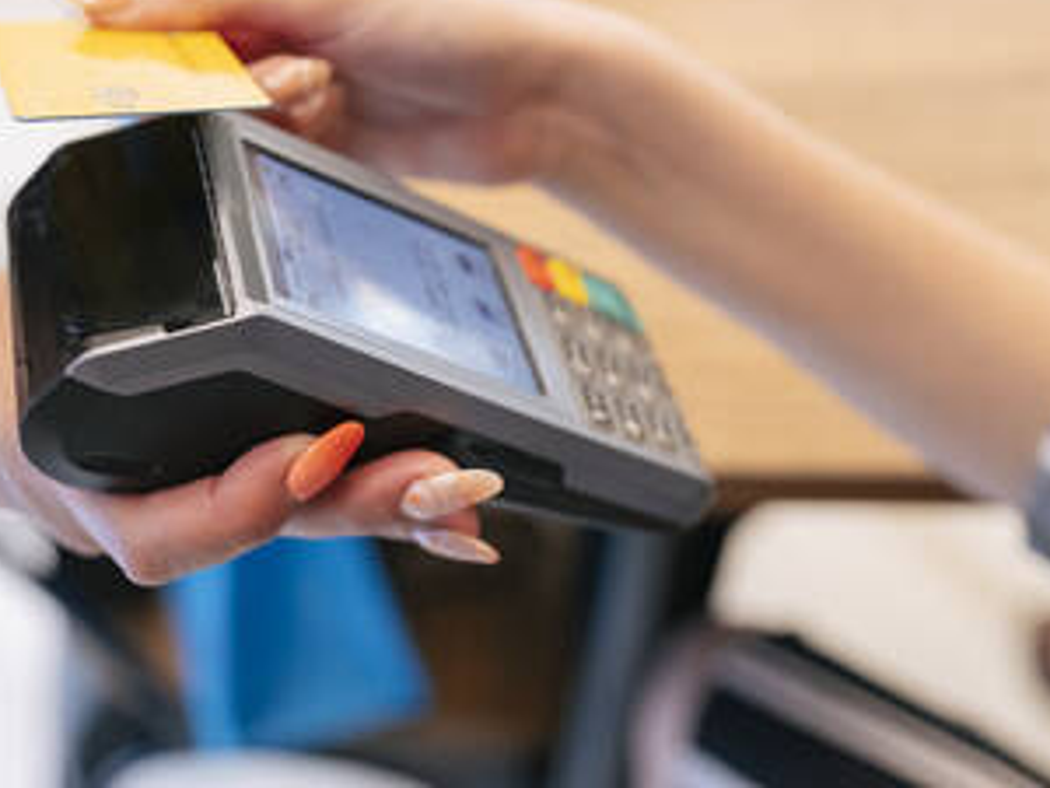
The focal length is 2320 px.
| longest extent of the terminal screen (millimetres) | 96 |
